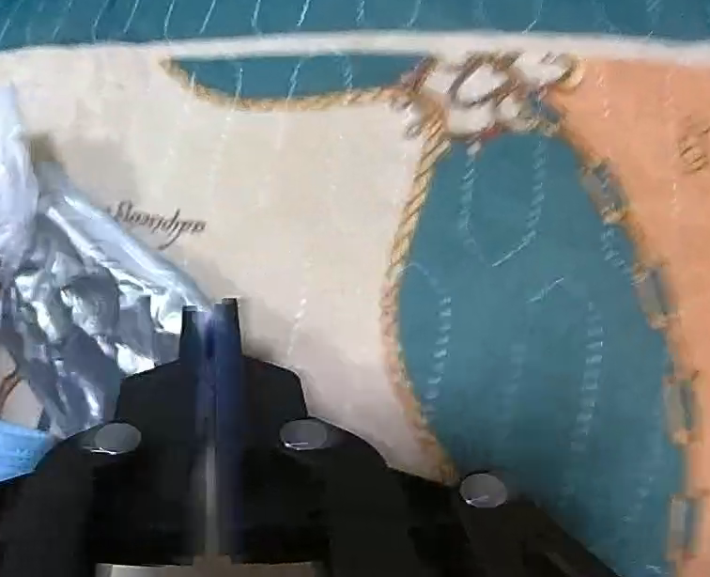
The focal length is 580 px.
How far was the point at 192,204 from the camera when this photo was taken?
170 millimetres

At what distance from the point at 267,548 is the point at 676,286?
0.367ft

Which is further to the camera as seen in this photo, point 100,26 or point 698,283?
point 100,26

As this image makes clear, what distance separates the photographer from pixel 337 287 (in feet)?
0.503

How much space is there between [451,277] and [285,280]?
0.045 meters

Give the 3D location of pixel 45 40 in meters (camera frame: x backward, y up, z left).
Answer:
(-0.203, 0.104, 0.129)

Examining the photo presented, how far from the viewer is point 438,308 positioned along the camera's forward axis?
145 millimetres

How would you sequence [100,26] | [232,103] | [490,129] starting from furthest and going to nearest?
[100,26], [232,103], [490,129]

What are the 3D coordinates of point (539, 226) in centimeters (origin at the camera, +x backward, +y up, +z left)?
(-14.3, 1.4, -4.8)

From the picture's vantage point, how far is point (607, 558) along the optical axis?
4.63 inches

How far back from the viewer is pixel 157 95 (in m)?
0.184

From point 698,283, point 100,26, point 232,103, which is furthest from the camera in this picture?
point 100,26

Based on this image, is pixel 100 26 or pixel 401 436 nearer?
pixel 401 436

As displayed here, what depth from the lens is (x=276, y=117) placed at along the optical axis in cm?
17.0

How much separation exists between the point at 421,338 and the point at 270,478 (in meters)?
0.071

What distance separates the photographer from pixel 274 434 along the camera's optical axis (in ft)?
0.295

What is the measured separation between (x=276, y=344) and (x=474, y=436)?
5.7 centimetres

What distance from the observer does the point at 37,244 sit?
16.4 centimetres

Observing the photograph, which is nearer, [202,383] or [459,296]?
[202,383]

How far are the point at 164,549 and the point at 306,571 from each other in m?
0.076

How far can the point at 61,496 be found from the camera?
2.58 inches

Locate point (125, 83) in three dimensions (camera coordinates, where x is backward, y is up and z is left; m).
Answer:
(-0.189, 0.074, 0.083)

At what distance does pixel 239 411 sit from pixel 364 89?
0.108 metres
